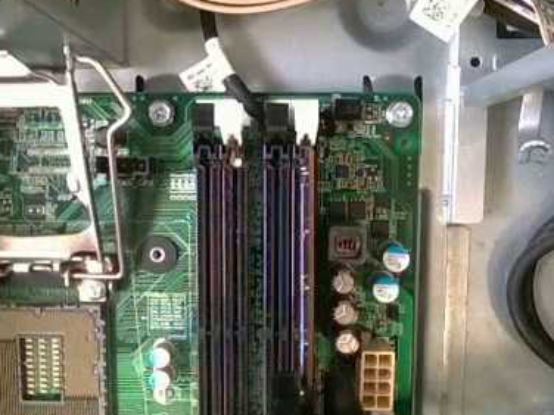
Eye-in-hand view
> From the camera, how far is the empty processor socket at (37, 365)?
18.2 centimeters
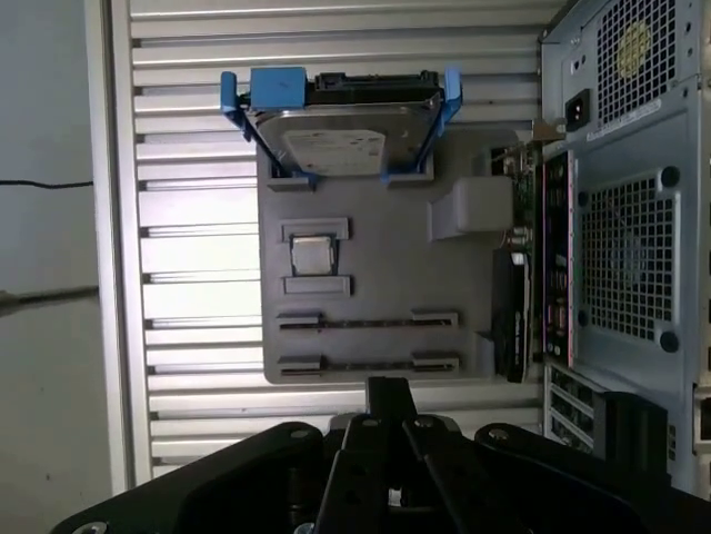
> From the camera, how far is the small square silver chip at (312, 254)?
35.4 centimeters
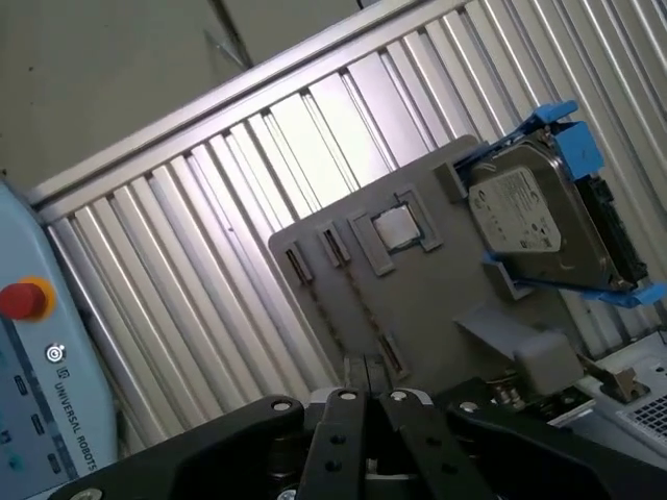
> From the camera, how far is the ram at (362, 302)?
36.1 centimeters
